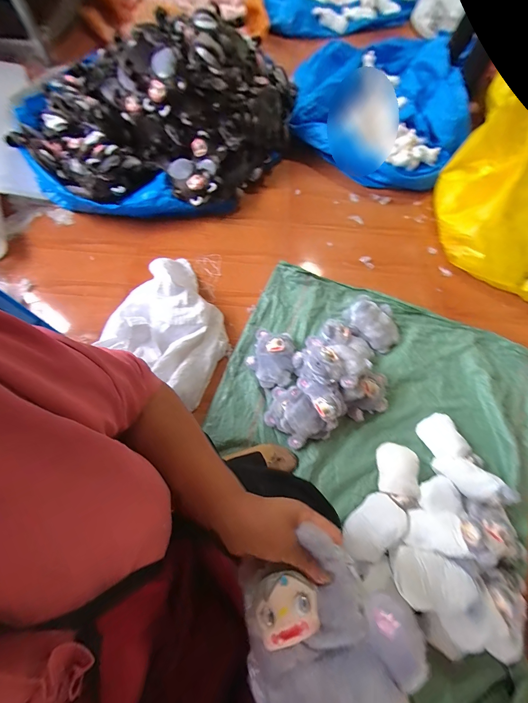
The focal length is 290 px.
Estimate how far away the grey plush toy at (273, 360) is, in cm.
94.1
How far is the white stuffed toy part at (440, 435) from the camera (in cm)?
87.2
